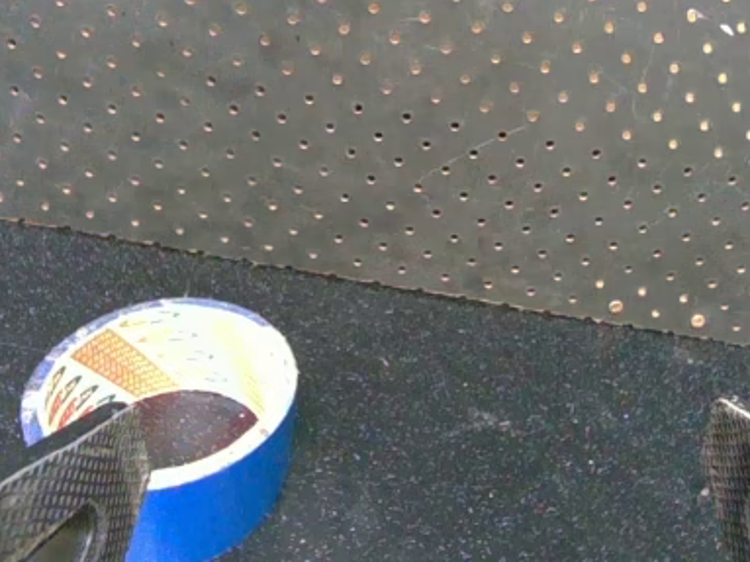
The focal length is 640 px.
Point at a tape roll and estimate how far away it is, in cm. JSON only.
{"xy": [188, 355], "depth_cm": 25.8}
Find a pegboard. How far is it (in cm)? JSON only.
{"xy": [637, 93], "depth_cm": 32.8}
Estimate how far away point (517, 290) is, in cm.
38.0
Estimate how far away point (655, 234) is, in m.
0.359
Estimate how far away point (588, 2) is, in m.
0.312
